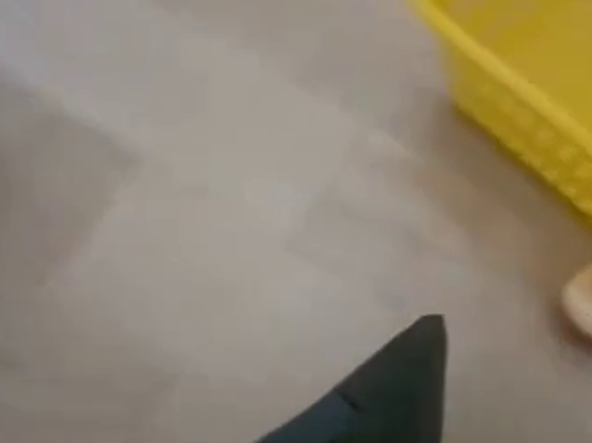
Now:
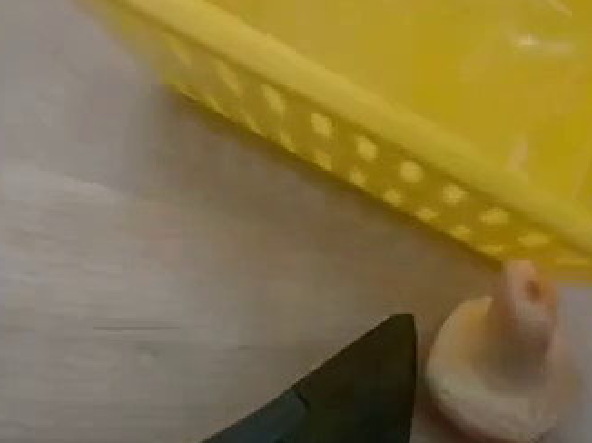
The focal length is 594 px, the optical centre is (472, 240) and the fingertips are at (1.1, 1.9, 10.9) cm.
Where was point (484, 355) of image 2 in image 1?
out of view
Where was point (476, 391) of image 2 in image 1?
out of view
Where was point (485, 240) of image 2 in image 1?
out of view
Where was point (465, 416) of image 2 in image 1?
[585, 324]
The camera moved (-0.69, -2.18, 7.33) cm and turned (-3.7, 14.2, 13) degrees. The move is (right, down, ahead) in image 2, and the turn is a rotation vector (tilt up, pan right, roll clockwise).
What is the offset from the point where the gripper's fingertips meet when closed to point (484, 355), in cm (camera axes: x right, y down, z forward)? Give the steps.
Same point in image 1: out of view, so can't triangulate
Estimated depth ≈ 10.4 cm
Right of the camera = (x − centre x) × depth / focal length = (484 − 472) × 10.4 / 594 = 0.2 cm
Down from the camera = (y − centre y) × depth / focal length = (355 − 240) × 10.4 / 594 = 2.0 cm
Offset = (right, down, depth) − fingertips = (0.2, 2.0, 10.4) − (1.1, 1.9, 10.9) = (-0.9, 0.1, -0.5) cm
Would the fingertips close on that exact spot? yes
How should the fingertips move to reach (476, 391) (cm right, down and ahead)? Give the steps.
Same point in image 1: out of view, so can't triangulate
Estimated depth ≈ 10.6 cm
Right of the camera = (x − centre x) × depth / focal length = (476 − 472) × 10.6 / 594 = 0.1 cm
Down from the camera = (y − centre y) × depth / focal length = (391 − 240) × 10.6 / 594 = 2.7 cm
Offset = (right, down, depth) − fingertips = (0.1, 2.7, 10.6) − (1.1, 1.9, 10.9) = (-1.0, 0.8, -0.3) cm
Would the fingertips close on that exact spot? yes
